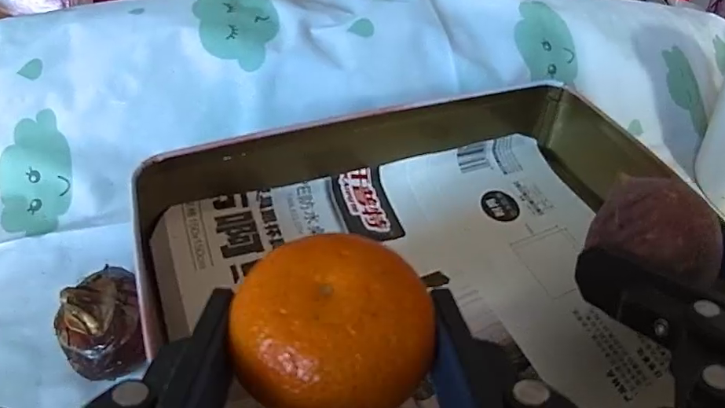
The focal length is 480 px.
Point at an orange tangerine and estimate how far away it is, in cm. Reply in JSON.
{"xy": [333, 331], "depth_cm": 9.0}
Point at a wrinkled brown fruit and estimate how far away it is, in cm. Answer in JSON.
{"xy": [101, 323], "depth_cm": 13.7}
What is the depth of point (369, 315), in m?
0.093
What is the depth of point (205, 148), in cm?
16.6
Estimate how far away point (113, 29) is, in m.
0.218
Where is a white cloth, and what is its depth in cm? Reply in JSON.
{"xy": [31, 115], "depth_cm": 20.4}
